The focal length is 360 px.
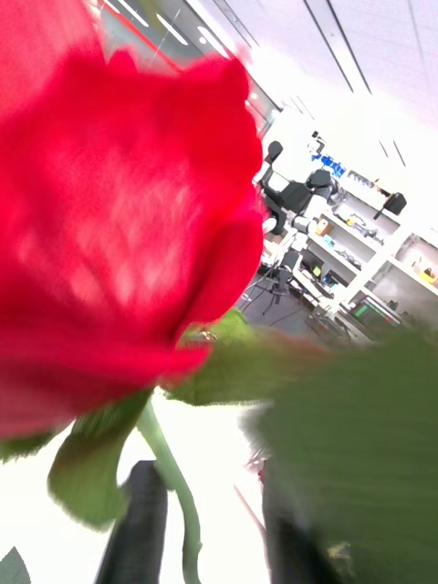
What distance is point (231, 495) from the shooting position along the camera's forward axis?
1.881 feet

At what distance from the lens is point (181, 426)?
63.4 centimetres

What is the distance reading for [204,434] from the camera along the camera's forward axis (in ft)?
2.153

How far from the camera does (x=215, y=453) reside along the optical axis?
2.066ft

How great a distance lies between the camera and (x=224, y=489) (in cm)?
57.5

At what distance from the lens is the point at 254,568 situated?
0.489 m

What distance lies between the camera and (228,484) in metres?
0.586
